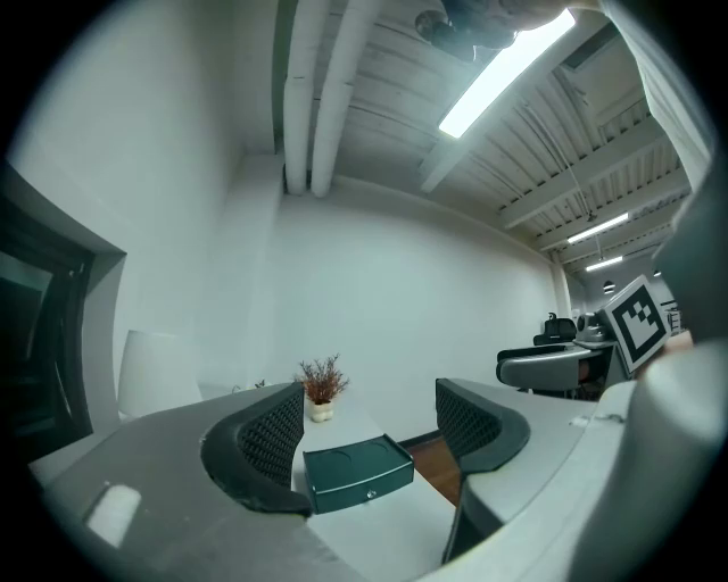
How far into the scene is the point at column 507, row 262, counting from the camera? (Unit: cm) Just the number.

210.6

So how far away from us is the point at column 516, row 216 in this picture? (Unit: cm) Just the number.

186.7

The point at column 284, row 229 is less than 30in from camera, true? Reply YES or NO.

NO

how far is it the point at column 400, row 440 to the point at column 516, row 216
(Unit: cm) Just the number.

312.7

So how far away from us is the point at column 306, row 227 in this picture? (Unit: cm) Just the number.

135.0

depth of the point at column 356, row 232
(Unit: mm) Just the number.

1467

